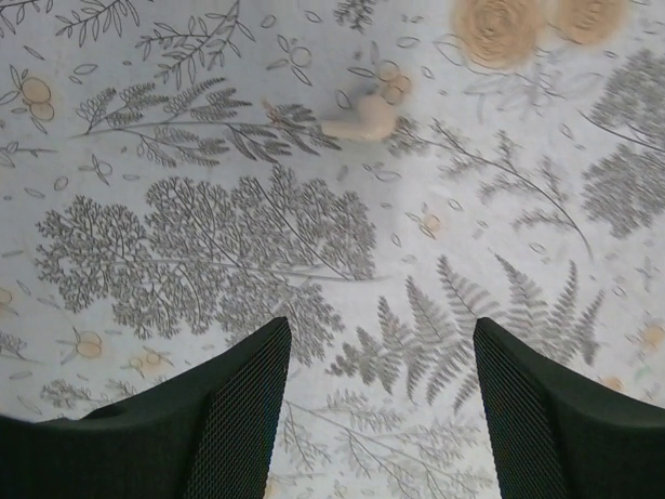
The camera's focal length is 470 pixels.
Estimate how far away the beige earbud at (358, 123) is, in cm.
20.0
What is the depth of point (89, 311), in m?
0.223
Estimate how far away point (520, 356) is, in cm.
10.7
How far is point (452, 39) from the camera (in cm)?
19.7
